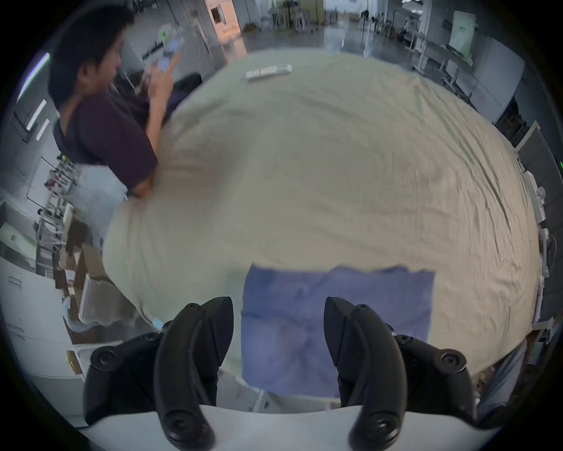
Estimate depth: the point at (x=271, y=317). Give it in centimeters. Approximately 19.2 centimeters.
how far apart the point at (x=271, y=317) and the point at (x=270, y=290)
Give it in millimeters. Approximately 36 millimeters.
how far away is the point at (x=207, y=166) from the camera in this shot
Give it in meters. Approximately 0.297 meters.
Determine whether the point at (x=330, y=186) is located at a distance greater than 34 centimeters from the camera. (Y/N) N.
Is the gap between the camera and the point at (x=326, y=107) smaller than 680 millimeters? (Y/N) Y.
